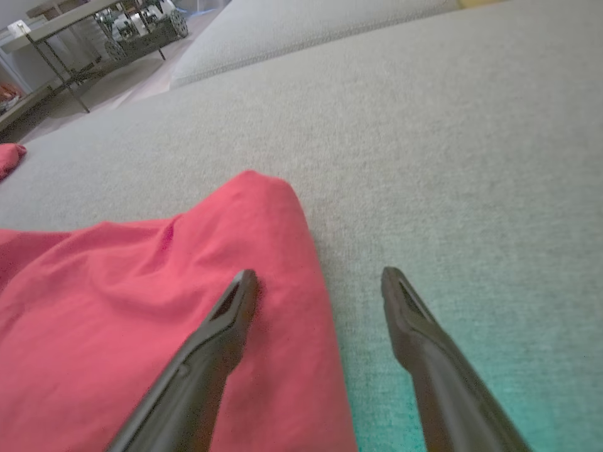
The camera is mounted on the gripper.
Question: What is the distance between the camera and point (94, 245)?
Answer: 15.0 cm

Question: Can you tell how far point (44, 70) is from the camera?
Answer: 221.9 cm

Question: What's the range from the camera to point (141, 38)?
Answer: 257.7 cm

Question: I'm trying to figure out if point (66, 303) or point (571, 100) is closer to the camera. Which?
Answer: point (66, 303)

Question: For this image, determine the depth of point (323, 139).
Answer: 20.0 cm

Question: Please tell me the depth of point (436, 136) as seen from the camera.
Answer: 17.1 cm

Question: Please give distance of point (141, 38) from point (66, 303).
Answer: 309.6 cm

